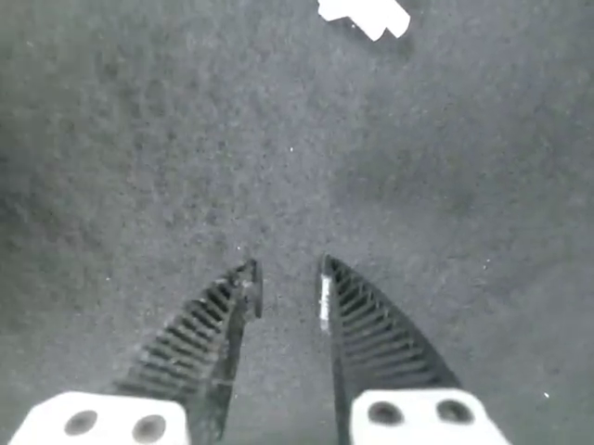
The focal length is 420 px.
Judging by eye, point x=390, y=243 is 15.7 centimetres from the camera.
The distance between the lens and point x=572, y=422 is 19.2 centimetres.
The camera sees point x=315, y=105 at a depth of 13.8 centimetres.
The z-distance from the camera to point x=126, y=188 is 15.1 centimetres.
The distance between the lens and point x=357, y=192 is 14.9 centimetres.
